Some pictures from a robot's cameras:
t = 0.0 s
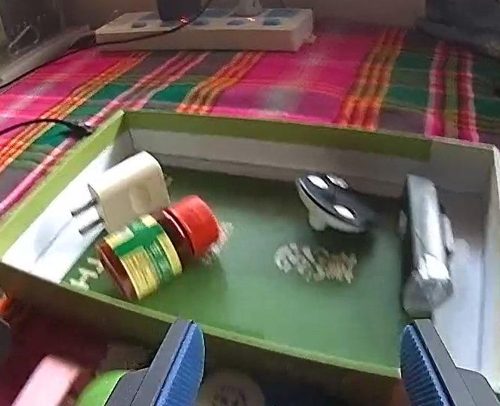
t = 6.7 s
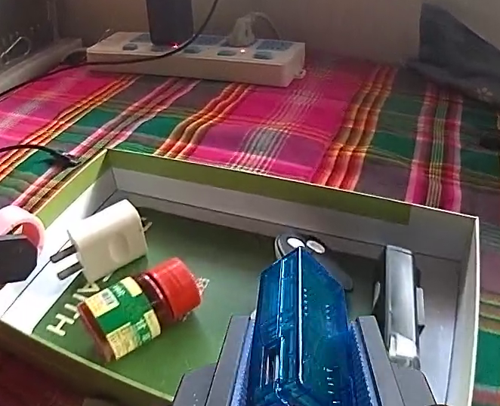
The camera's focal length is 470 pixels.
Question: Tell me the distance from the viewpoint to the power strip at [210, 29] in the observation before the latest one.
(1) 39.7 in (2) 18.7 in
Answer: 2

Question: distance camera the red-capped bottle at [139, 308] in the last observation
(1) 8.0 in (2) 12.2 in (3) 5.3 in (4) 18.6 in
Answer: 1

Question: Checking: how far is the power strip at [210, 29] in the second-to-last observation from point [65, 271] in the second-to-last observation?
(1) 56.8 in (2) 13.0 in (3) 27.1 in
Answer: 2

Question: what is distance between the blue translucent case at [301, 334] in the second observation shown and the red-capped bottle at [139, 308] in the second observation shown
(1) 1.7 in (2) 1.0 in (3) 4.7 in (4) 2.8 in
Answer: 3

